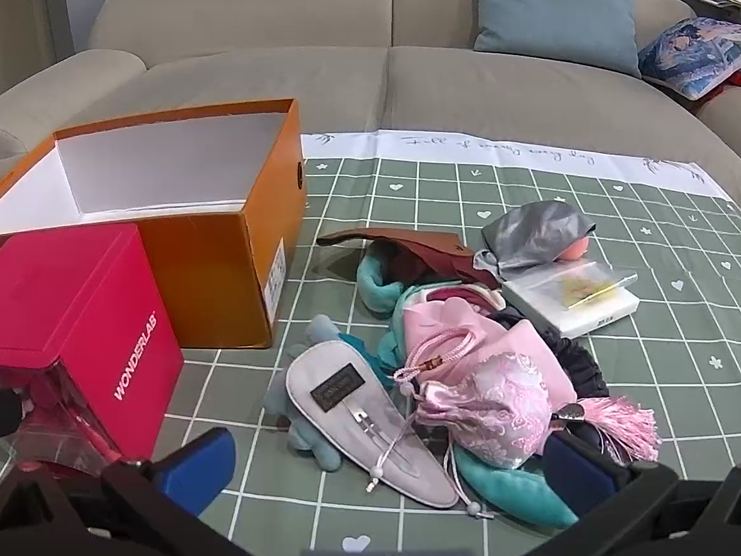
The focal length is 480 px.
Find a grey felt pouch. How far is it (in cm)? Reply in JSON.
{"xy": [360, 426], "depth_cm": 27.1}
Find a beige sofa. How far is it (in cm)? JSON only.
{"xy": [399, 74], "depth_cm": 83.4}
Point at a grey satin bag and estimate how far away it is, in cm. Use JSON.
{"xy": [533, 234], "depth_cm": 38.3}
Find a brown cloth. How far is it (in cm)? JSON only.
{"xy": [418, 247], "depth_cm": 33.8}
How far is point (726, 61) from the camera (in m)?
0.79
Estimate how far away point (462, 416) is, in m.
0.25
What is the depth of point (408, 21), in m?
1.08
